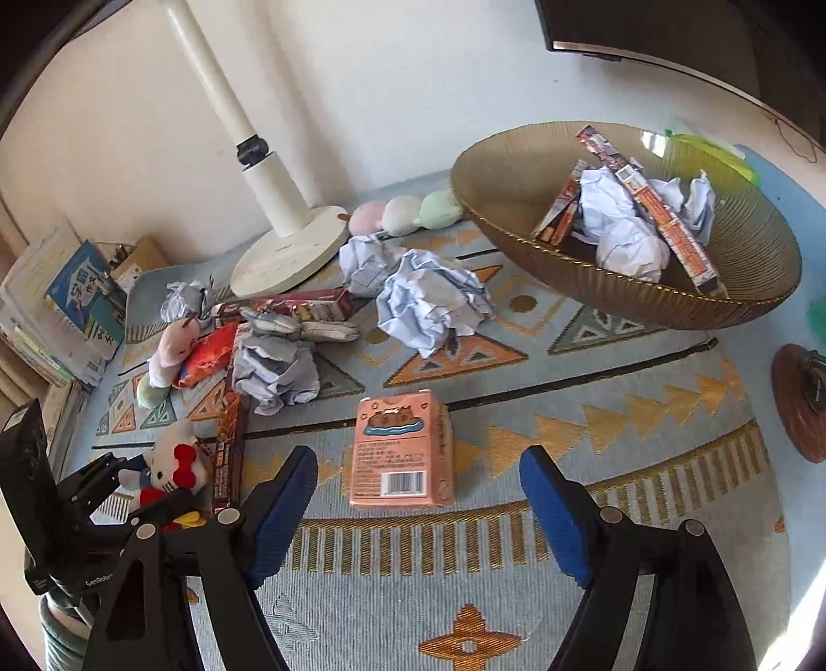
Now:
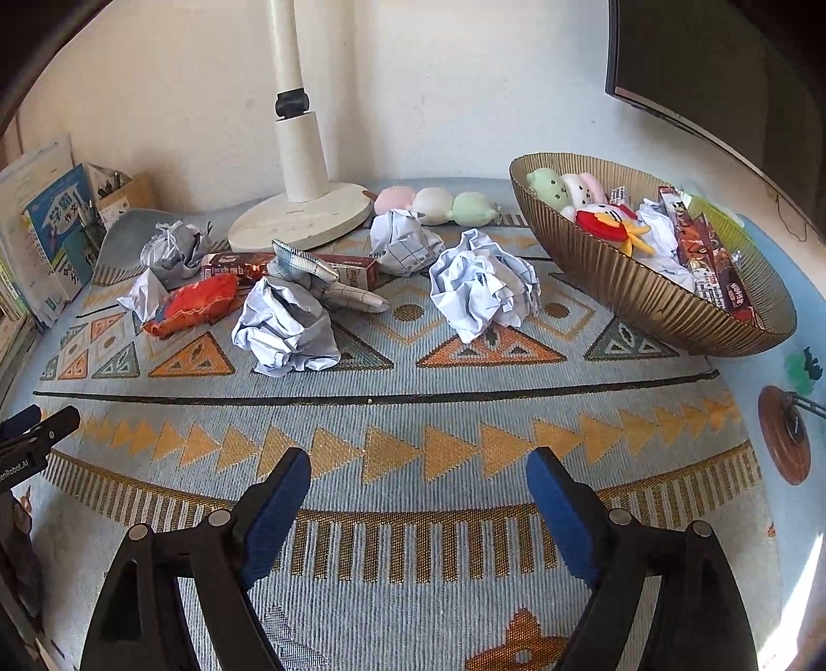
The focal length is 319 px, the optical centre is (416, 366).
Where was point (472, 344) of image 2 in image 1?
[433, 357]
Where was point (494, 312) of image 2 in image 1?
[441, 327]
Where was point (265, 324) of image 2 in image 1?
[253, 374]
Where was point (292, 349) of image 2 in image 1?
[273, 393]
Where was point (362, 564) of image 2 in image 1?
[340, 561]
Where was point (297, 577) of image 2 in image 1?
[296, 571]
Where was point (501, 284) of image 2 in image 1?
[430, 306]
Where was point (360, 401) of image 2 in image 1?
[338, 425]
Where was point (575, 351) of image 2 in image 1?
[539, 346]
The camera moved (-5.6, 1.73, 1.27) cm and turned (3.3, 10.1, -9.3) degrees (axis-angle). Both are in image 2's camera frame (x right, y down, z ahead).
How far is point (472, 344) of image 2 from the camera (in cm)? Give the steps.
Match in image 1: (433, 357)
Lens distortion: small
Without the rotation = (433, 357) rotated by (-3.3, -10.1, 9.3) degrees = (377, 374)
Shift in x = 377 - 472 = -95 px
Pixels from centre = 377 - 416 = -39 px
Depth = (focal length × move right - pixels from centre × move ahead) / shift = (319 × (-5.6) - (-39) × 1.27) / (-95) = (-1786.4 - (-49.53)) / (-95) = -1736.87 / (-95) = 18.3 cm
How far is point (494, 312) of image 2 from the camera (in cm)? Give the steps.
Match in image 1: (441, 327)
Lens distortion: small
Without the rotation = (441, 327) rotated by (-3.3, -10.1, 9.3) degrees = (389, 345)
Shift in x = 389 - 494 = -105 px
Pixels from centre = 389 - 416 = -27 px
Depth = (focal length × move right - pixels from centre × move ahead) / shift = (319 × (-5.6) - (-27) × 1.27) / (-105) = (-1786.4 - (-34.29)) / (-105) = -1752.11 / (-105) = 16.7 cm
